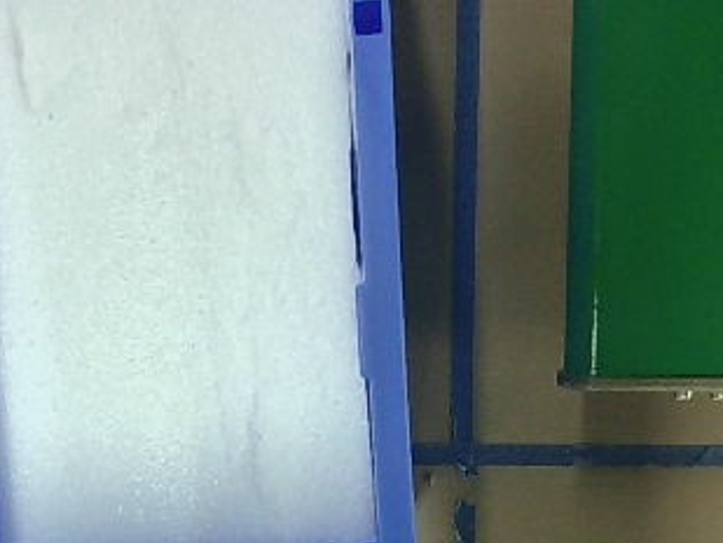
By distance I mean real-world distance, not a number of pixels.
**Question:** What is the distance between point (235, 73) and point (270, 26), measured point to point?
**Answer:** 2.3 cm.

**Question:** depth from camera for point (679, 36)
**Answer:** 40.4 cm.

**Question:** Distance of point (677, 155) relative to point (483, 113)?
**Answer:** 9.6 cm.

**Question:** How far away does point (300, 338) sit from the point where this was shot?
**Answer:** 44.7 cm.

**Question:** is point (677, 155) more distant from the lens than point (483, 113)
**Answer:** No.

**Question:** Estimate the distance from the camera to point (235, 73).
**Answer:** 44.2 cm.

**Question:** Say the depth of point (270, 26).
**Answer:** 44.1 cm.

